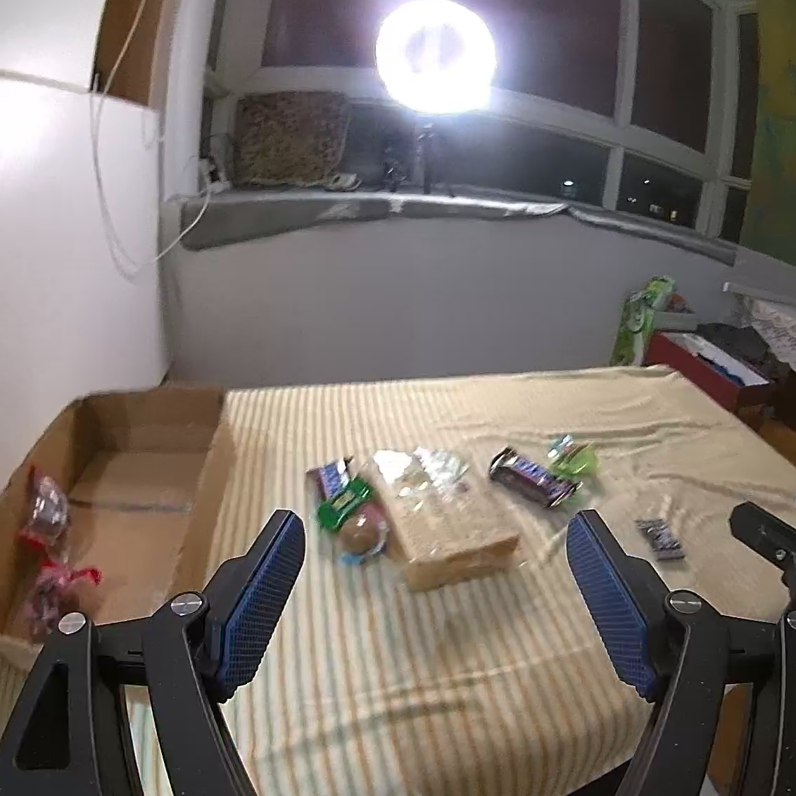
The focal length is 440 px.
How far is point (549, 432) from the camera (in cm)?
43.8
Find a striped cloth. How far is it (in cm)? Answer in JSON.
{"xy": [395, 719], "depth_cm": 18.0}
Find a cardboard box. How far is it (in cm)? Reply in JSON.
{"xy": [141, 462], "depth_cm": 32.3}
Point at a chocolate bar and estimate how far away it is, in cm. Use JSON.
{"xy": [516, 471], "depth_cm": 35.2}
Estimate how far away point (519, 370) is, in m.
1.063
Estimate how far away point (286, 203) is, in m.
0.718
